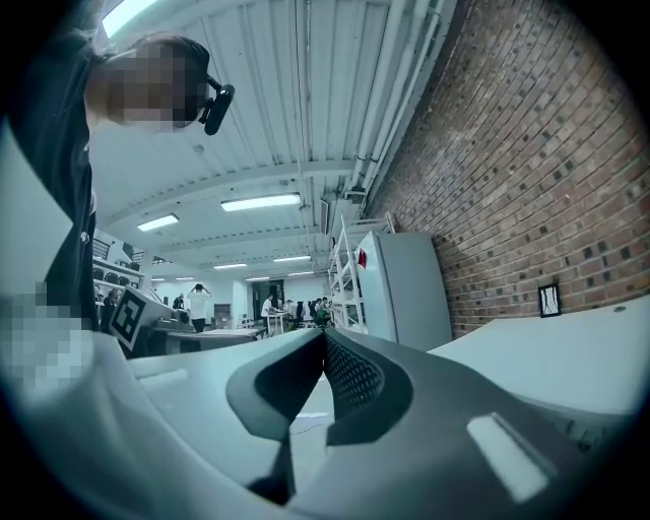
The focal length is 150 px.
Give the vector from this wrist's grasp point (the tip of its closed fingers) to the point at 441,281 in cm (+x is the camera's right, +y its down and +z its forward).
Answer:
(92.9, 14.6, 93.1)

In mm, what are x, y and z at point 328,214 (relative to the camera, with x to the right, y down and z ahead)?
(69, -773, 2769)

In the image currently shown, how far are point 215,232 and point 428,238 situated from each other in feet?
13.09

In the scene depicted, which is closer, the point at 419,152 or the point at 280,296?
the point at 419,152

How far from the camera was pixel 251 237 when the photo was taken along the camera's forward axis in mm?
3445

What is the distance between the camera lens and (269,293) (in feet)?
14.06

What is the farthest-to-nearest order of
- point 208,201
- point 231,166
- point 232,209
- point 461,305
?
point 208,201, point 232,209, point 231,166, point 461,305

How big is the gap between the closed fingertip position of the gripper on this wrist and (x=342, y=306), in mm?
2344

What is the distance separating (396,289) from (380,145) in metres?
1.44

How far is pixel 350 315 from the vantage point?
225.7 cm

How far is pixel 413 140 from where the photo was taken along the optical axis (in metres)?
1.15

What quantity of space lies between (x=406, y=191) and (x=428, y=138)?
1.894 feet

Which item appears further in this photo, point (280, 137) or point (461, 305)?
point (280, 137)

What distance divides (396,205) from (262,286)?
406.2 centimetres

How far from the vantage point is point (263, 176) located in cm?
181.9

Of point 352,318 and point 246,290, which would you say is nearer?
point 352,318

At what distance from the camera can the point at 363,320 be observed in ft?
4.70

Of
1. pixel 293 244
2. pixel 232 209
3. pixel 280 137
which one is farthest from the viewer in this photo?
pixel 293 244

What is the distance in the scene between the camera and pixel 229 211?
261.5 centimetres

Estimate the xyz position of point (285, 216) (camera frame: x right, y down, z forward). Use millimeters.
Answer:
(-808, -829, 3079)

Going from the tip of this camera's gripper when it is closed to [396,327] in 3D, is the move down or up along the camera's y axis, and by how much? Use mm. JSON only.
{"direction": "down", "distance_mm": 426}

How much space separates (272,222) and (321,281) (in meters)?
2.28

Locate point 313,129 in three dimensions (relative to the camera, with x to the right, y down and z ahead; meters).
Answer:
(-0.134, -1.489, 1.491)

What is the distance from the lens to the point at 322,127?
1476mm

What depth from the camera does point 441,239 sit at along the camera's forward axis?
109.2cm

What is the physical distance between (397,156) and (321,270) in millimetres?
3447

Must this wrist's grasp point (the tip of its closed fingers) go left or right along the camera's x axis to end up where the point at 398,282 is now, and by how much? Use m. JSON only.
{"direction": "right", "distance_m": 0.530}
